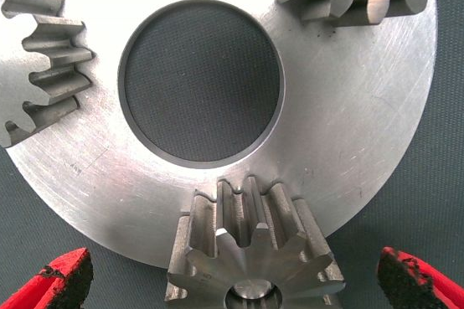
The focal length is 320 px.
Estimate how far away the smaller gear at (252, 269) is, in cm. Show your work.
Physical size ≈ 4.6 cm
Edges: (175, 308), (322, 235)
Apparent size = √((322 − 175)² + (308 − 235)²) = 164 px
Distance from the camera = focal length × physical size ÷ apparent size = 320 × 4.6 ÷ 164 = 9.0 cm
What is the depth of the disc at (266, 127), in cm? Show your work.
Physical size ≈ 10.8 cm
Edges: (80, 109), (409, 142)
Apparent size = √((409 − 80)² + (142 − 109)²) = 331 px
Distance from the camera = focal length × physical size ÷ apparent size = 320 × 10.8 ÷ 331 = 10.4 cm
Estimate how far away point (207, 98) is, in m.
0.107
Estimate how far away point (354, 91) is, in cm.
9.8
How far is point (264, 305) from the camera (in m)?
0.095
